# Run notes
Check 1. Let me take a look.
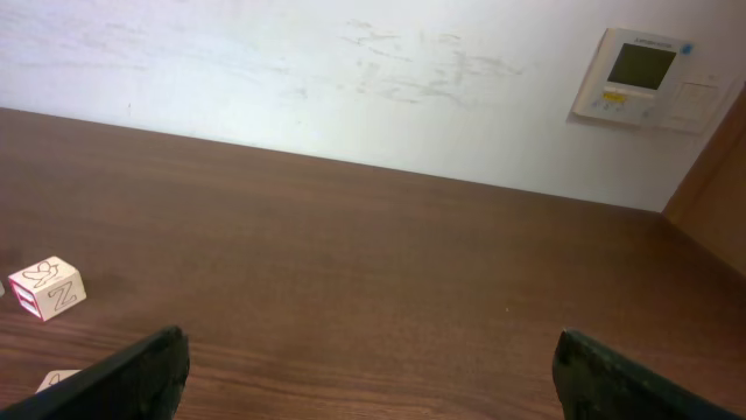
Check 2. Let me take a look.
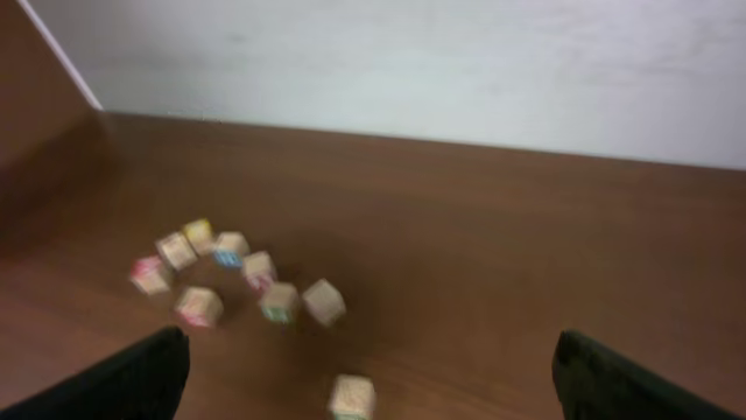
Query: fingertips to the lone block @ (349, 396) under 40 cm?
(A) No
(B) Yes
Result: B
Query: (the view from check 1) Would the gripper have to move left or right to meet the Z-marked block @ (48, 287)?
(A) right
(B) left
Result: B
